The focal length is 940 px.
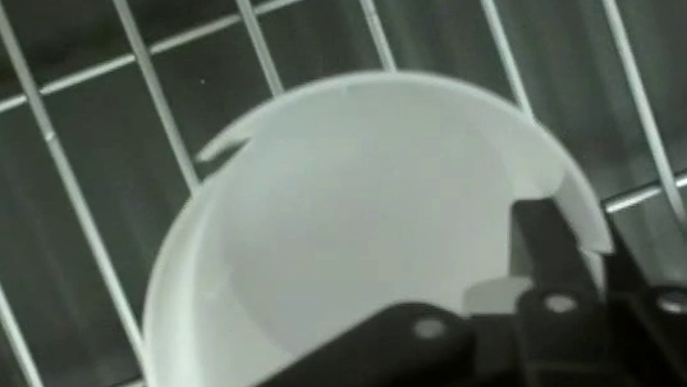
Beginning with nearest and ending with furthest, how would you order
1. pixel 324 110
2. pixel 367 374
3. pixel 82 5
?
pixel 367 374 → pixel 324 110 → pixel 82 5

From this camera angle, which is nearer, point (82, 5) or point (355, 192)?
point (355, 192)

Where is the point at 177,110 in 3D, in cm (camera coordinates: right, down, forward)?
(-4.6, -2.3, 26.2)

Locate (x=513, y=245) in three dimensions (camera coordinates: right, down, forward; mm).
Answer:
(30, 9, 161)

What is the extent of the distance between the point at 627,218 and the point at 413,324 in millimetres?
164

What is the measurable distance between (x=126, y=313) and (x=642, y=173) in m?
0.15

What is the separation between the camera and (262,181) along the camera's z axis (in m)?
0.20

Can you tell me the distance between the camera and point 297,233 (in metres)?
0.20

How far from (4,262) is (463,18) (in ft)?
0.48

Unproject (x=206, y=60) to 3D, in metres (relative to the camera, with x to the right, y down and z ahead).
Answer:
(-0.037, -0.037, 0.259)

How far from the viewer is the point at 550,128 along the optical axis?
26.3cm

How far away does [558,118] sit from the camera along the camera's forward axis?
26.2 cm

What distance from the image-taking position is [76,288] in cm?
27.3

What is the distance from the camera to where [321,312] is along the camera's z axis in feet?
0.66

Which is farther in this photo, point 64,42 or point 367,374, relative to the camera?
point 64,42

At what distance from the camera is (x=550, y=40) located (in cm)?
25.8

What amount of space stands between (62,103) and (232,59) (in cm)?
4.8

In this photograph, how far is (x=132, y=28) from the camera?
0.834 ft

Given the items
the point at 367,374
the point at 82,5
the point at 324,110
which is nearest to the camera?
the point at 367,374

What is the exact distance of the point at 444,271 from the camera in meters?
0.20

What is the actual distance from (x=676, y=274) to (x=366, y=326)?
0.17 metres

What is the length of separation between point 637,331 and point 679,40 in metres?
0.16
